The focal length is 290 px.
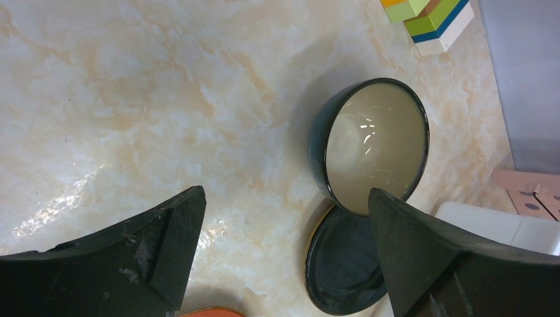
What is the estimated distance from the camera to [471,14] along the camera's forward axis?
1.059ft

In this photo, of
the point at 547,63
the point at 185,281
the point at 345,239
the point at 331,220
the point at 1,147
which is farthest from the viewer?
the point at 547,63

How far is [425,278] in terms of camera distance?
8.8cm

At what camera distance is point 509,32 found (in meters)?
0.387

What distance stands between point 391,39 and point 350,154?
0.136 m

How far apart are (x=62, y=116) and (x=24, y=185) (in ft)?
0.173

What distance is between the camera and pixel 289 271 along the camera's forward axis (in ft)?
1.000

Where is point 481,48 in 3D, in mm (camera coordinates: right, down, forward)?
(274, -153, 393)

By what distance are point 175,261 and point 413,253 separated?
0.289ft

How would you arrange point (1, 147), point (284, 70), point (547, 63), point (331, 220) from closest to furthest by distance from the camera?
point (1, 147), point (284, 70), point (331, 220), point (547, 63)

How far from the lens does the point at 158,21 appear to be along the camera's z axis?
211 millimetres

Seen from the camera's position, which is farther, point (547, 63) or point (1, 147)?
point (547, 63)

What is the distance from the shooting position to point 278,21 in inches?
9.96

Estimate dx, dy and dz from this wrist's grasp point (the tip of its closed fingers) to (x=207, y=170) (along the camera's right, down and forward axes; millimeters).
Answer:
(-66, -9, 97)

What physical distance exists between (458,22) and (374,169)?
194mm

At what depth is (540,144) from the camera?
454 millimetres

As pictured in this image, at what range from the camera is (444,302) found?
7.8cm

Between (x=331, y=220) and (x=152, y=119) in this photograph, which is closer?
(x=152, y=119)

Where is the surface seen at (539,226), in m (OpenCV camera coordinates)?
(0.259, 0.069, 0.286)

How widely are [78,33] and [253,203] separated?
187mm

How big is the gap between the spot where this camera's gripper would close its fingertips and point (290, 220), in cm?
15.2

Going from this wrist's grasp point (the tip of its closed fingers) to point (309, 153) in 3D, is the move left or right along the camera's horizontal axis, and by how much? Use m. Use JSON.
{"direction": "right", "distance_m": 0.025}

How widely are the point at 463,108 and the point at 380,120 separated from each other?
0.667 feet

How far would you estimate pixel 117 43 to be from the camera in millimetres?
202

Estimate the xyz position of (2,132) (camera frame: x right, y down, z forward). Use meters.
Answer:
(-0.182, -0.017, 0.182)

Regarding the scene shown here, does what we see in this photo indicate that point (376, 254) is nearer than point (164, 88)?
No

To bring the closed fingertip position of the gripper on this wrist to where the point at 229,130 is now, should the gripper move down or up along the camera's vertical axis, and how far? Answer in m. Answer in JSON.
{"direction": "up", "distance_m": 0.044}
